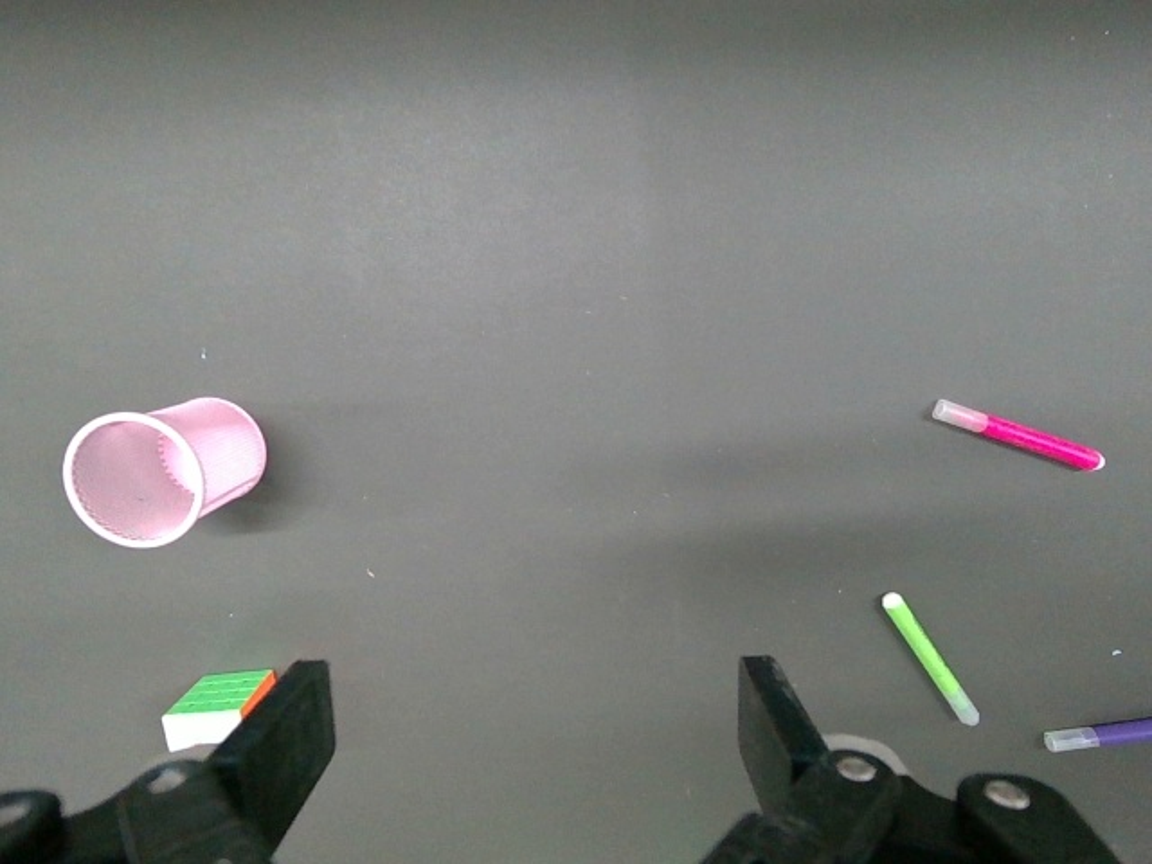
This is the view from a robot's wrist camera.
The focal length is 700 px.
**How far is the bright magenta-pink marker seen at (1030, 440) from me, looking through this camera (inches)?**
20.2 inches

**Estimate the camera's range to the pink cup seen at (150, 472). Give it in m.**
0.499 metres

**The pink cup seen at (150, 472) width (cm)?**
8.4 centimetres

